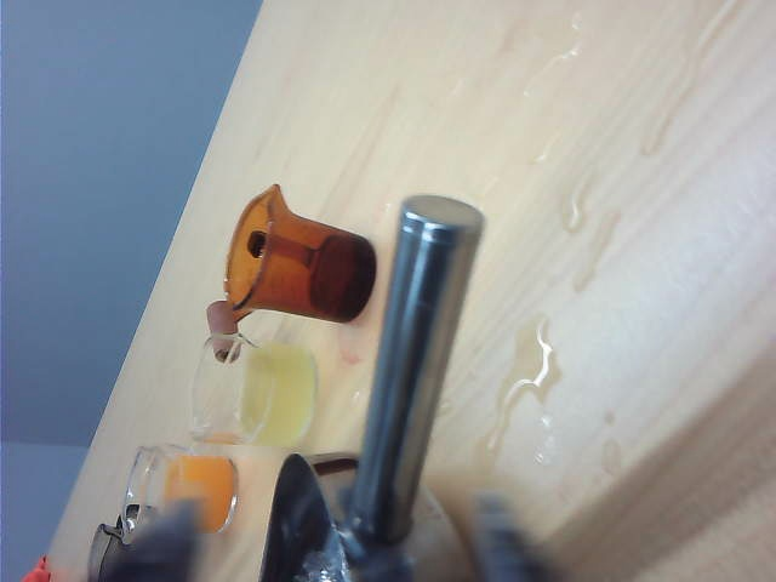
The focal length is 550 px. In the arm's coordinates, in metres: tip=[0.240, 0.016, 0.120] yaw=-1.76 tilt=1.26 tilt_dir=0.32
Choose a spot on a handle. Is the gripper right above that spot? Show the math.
Handle: pixel (412, 365)
Where the gripper would land: (673, 523)
Offset right in the picture ≈ -0.013 m
Offset up in the picture ≈ 0.032 m
Picture right, in the arm's axes = (cos(yaw), sin(yaw)) = (cos(-1.76), sin(-1.76)) = (-0.188, -0.982)
Picture up, in the arm's axes = (-sin(yaw), cos(yaw)) = (0.982, -0.188)
Move = offset right × picture right + offset up × picture up = -0.013 × (-0.188, -0.982) + 0.032 × (0.982, -0.188) = (0.034, 0.007) m
Goal = tip + move = (0.240, 0.016) + (0.034, 0.007) = (0.274, 0.023) m
Distance to move = √(0.034² + 0.007²) = 0.035 m
Lined up (within 0.02 m)? 0.035 ≥ 0.02, so no
